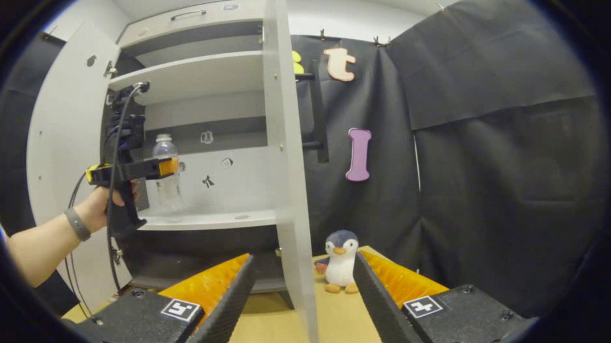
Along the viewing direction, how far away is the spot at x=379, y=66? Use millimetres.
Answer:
1029 millimetres or so.
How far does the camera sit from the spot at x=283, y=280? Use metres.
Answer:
The spot at x=283, y=280 sits about 0.524 metres away.
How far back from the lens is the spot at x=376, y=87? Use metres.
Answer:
It's 1.029 metres away.
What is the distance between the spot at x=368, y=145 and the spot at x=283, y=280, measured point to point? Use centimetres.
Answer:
81.8 centimetres or so.
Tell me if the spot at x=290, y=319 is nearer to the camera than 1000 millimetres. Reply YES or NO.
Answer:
YES
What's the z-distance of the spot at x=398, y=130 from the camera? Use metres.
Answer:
Close to 1.030 metres.
